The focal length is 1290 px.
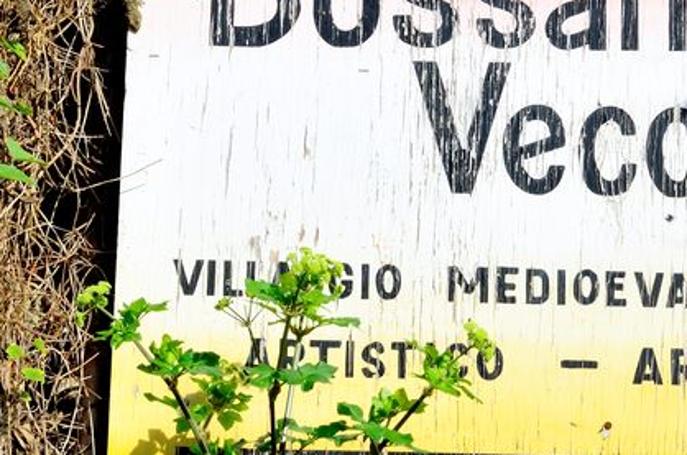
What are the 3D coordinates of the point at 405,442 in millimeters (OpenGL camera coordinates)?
(112, -389, -2402)

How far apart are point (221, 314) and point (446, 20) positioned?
0.83 meters

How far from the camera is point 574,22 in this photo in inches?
114

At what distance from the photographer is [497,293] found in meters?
2.85

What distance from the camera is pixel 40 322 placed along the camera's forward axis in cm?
290

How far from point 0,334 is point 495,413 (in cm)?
108

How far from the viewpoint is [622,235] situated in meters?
2.85

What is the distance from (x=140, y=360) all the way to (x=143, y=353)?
274mm

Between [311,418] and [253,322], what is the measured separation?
0.24 m

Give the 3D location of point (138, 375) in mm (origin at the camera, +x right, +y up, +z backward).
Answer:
(-442, -317, -2842)

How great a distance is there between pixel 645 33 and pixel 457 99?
449 millimetres

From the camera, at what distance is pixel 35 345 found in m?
2.89

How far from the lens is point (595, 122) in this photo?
9.42ft

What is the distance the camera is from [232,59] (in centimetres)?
290

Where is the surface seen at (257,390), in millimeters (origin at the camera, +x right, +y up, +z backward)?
(-185, -346, -2819)

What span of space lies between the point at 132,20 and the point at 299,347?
0.82m

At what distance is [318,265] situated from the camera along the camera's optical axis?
238cm

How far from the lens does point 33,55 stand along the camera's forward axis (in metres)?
2.88
